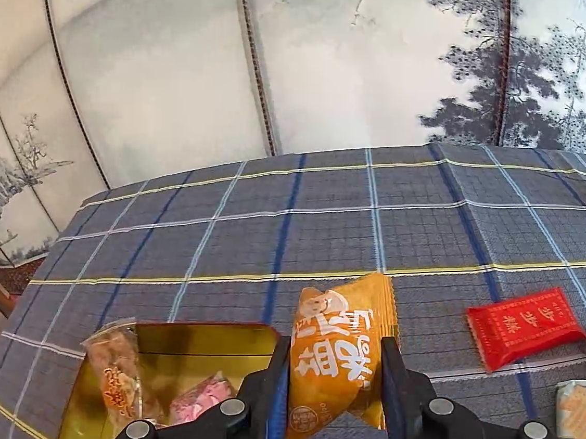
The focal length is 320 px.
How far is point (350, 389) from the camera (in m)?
0.09
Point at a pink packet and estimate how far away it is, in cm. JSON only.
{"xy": [214, 388], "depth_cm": 19.8}
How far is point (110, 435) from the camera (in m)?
0.20
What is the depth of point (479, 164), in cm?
44.6
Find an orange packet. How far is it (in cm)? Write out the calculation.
Pixel: (341, 325)
Edge pixels: (290, 358), (380, 364)
Size in pixels = √((380 − 290)² + (364 − 358)²) = 90 px
True size ≈ 2.8 cm
Depth = focal length × true size / size in pixels = 320 × 2.8 / 90 = 10.0 cm
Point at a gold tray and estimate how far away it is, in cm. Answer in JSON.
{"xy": [179, 356], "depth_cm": 25.5}
